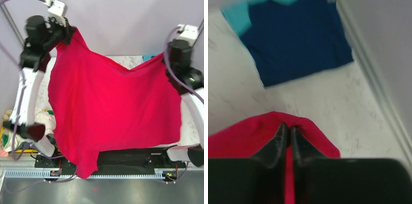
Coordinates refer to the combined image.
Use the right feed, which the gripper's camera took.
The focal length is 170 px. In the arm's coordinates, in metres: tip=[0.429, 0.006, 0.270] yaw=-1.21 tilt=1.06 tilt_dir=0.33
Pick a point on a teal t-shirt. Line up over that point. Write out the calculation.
Teal t-shirt: at (236, 16)
Going straight down, the gripper lands at: (284, 133)
Error right in the image ≈ -0.117 m
Error up in the image ≈ 0.277 m
Image right, in the arm's axes = (cos(yaw), sin(yaw)) = (cos(-1.21), sin(-1.21)) = (0.353, -0.936)
Image up, in the arm's axes = (-sin(yaw), cos(yaw)) = (0.936, 0.353)
Move = error right · image right + error up · image up = -0.117 · (0.353, -0.936) + 0.277 · (0.936, 0.353) = (0.218, 0.207) m
Target = tip + move = (0.429, 0.006) + (0.218, 0.207) = (0.647, 0.213) m
Distance to move = √(0.218² + 0.207²) = 0.301 m
Lined up already (within 0.02 m)? 0.301 ≥ 0.02, so no
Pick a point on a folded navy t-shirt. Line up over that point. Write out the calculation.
Folded navy t-shirt: at (296, 39)
Going straight down, the gripper lands at: (284, 133)
Error right in the image ≈ 0.027 m
Error up in the image ≈ 0.209 m
Image right, in the arm's axes = (cos(yaw), sin(yaw)) = (cos(-1.21), sin(-1.21)) = (0.353, -0.936)
Image up, in the arm's axes = (-sin(yaw), cos(yaw)) = (0.936, 0.353)
Move = error right · image right + error up · image up = 0.027 · (0.353, -0.936) + 0.209 · (0.936, 0.353) = (0.205, 0.049) m
Target = tip + move = (0.429, 0.006) + (0.205, 0.049) = (0.634, 0.055) m
Distance to move = √(0.205² + 0.049²) = 0.211 m
Lined up already (within 0.02 m)? 0.211 ≥ 0.02, so no
